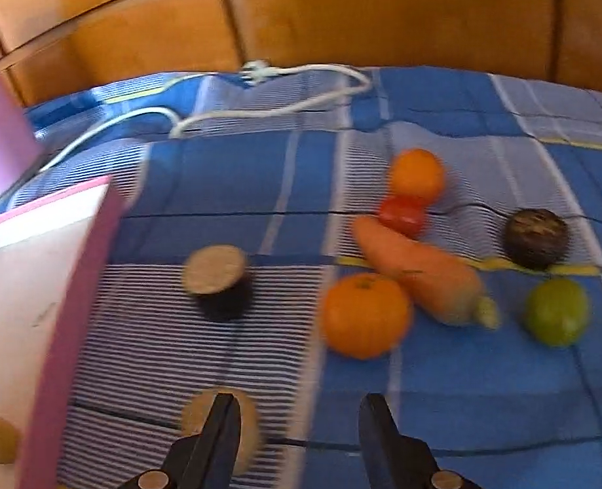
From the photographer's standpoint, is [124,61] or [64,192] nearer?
[64,192]

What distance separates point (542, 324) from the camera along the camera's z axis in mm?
156

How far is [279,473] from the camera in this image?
13.9 cm

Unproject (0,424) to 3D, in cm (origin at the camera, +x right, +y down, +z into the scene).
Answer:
(-15.0, 8.3, 14.3)

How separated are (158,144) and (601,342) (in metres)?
0.357

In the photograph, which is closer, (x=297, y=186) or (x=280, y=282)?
(x=280, y=282)

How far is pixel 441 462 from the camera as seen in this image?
0.430ft

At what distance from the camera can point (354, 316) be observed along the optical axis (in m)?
0.166

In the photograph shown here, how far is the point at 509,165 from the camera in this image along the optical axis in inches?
10.96

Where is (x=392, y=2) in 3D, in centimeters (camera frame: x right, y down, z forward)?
(10.3, -28.4, 39.8)

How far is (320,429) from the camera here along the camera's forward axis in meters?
0.153

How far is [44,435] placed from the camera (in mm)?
142

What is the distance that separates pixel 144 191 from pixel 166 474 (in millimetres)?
281

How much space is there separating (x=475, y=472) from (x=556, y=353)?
75 millimetres

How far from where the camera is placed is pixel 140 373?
185 mm

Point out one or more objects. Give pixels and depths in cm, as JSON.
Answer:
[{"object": "pink-rimmed tray", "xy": [72, 298], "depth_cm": 19.9}]

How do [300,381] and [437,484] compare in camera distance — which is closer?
[437,484]

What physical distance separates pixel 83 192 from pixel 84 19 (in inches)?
13.15
